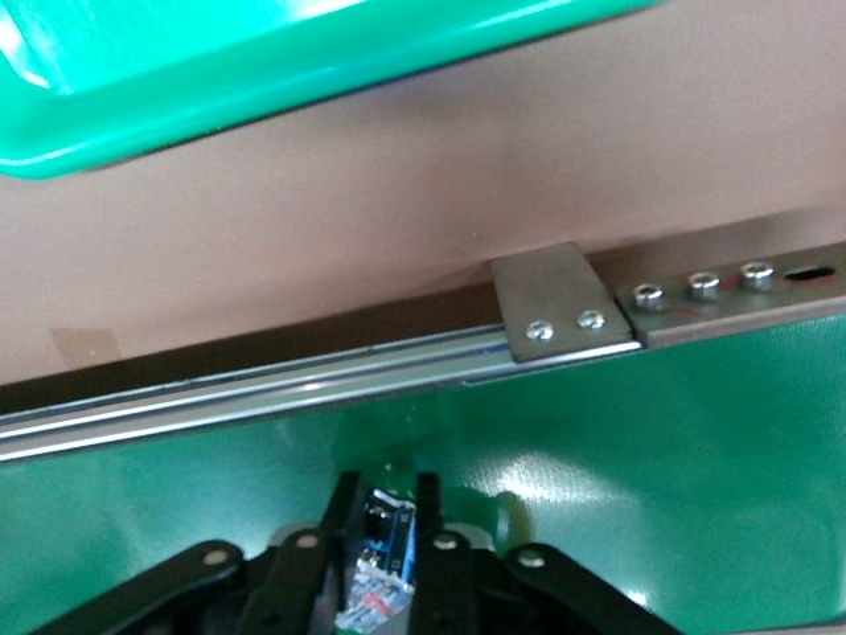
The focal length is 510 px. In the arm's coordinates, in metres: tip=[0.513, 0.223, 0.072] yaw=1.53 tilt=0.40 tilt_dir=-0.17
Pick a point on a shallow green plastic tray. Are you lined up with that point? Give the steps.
Shallow green plastic tray: pixel (110, 80)
Spot straight below the gripper: (392, 506)
Gap right in the image ≈ -0.099 m
Gap up in the image ≈ 0.120 m
Image right, in the arm's axes = (cos(yaw), sin(yaw)) = (cos(1.53), sin(1.53)) = (0.041, 0.999)
Image up, in the arm's axes = (-sin(yaw), cos(yaw)) = (-0.999, 0.041)
Move = gap right · image right + gap up · image up = -0.099 · (0.041, 0.999) + 0.120 · (-0.999, 0.041) = (-0.124, -0.094) m
New position = tip + move = (0.513, 0.223) + (-0.124, -0.094) = (0.389, 0.129) m
Distance to move = √((-0.124)² + (-0.094)²) = 0.156 m
Lined up (within 0.02 m)? 0.156 ≥ 0.02, so no
